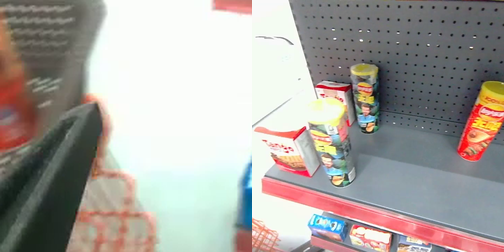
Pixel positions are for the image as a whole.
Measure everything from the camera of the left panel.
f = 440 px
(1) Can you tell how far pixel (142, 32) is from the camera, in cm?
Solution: Roughly 192.0 cm.
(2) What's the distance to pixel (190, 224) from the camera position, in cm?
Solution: 125.5 cm.
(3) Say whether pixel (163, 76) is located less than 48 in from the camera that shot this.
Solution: no
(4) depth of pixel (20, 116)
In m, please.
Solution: Pixel (20, 116) sits about 0.376 m away.
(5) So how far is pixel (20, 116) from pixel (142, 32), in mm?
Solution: Estimated: 1598 mm.
